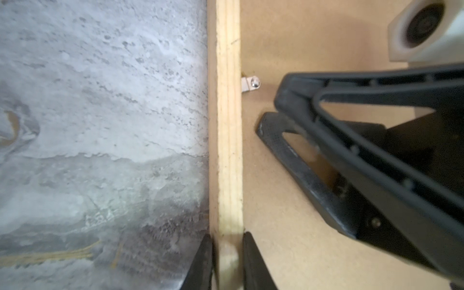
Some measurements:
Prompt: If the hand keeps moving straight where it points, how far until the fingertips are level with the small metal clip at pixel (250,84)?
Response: 4.6 centimeters

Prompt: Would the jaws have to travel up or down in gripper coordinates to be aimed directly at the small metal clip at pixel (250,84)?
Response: up

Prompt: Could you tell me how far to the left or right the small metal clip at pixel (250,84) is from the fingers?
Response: right 1.6 centimeters

